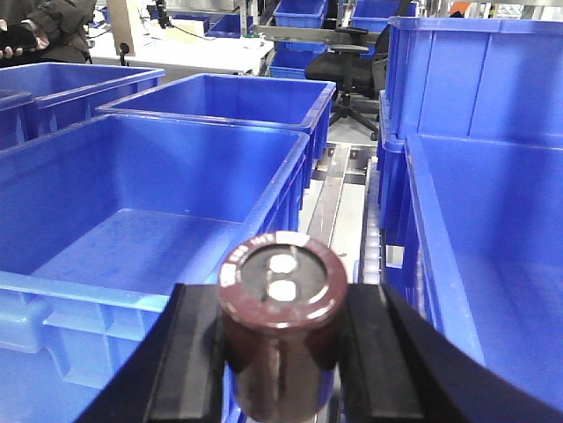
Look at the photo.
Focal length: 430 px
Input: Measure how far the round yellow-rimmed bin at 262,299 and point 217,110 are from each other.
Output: I don't see a round yellow-rimmed bin.
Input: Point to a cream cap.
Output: No cream cap in view, so I can't say.
Input: distance from camera to point 244,390?
Output: 10.6 centimetres or so.
